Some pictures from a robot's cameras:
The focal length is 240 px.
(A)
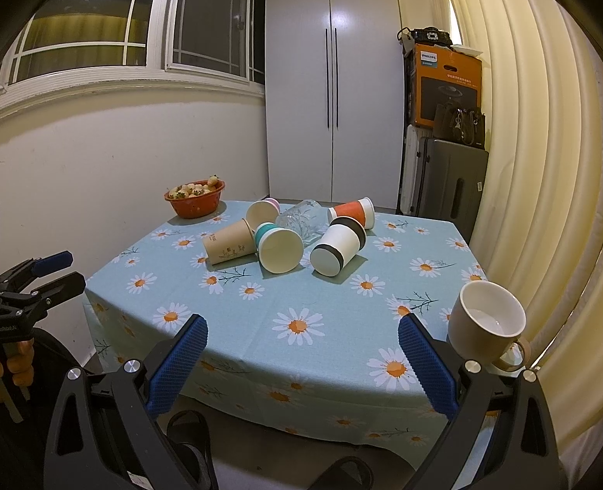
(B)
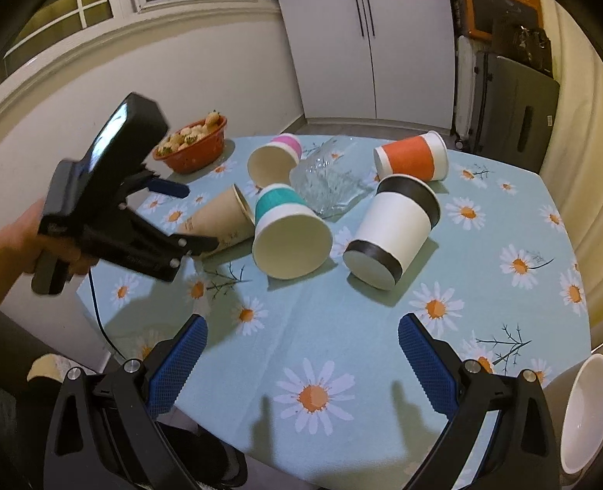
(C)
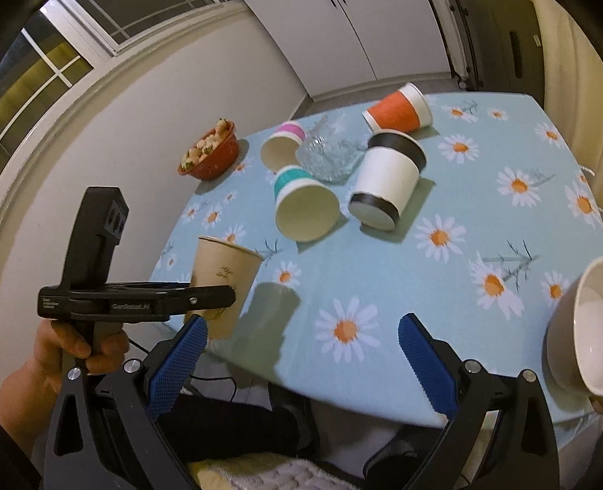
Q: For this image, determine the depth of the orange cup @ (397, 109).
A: 271 mm
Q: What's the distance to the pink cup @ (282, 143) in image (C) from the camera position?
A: 349 mm
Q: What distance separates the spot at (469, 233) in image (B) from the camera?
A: 232 mm
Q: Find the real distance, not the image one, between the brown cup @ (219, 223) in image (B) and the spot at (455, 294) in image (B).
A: 255 mm
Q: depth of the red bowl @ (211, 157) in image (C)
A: 479 mm
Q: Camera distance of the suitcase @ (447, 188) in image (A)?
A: 1051 mm
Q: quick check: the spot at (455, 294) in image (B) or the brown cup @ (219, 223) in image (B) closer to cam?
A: The spot at (455, 294) in image (B)
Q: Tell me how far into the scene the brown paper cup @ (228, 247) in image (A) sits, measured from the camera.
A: 402 mm
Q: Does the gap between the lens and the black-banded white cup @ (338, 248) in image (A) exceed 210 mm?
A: Yep
